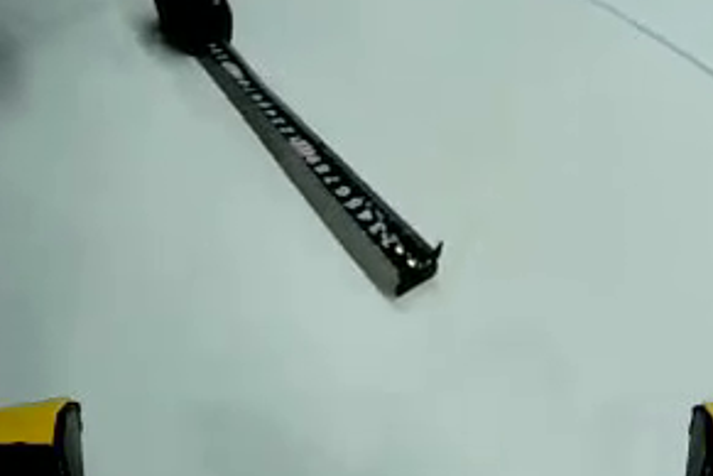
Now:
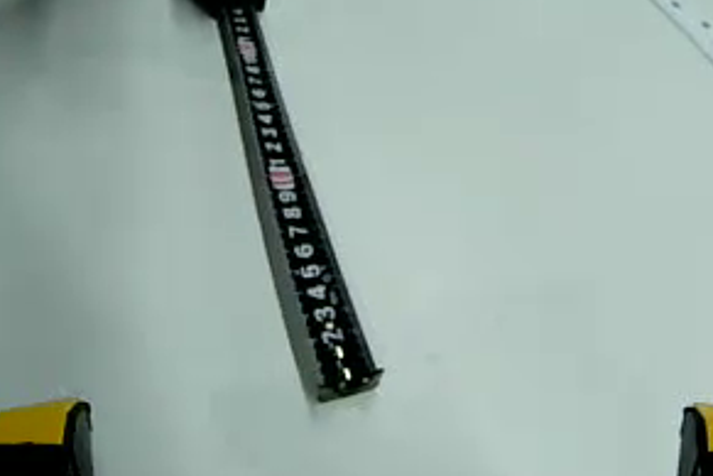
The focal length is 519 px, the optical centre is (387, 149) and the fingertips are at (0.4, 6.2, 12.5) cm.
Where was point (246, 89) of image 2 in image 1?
[242, 98]
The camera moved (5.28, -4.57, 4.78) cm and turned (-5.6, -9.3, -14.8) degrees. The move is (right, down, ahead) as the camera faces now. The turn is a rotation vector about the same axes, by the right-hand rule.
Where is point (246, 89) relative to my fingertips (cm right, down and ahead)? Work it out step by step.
Match in image 1: (242, 98)
Lens distortion: small
With the camera's turn undone = (242, 98) rotated by (5.6, 9.3, 14.8) degrees = (351, 24)
Disparity in x = 351 - 246 = 105 px
Pixels from centre = 351 - 387 = -36 px
Depth = (focal length * move right - pixels from centre * move ahead) / disparity = (519 * 5.28 - (-36) * 4.78) / 105 = (2740.32 - (-172.08)) / 105 = 2912.4 / 105 = 27.7 cm
Right of the camera: about -7.7 cm
Down from the camera: about -3.3 cm
Offset = (right, down, depth) - fingertips = (-7.7, -3.3, 27.7) - (0.4, 6.2, 12.5) = (-8.1, -9.5, 15.2) cm
Would the fingertips close on that exact spot? no
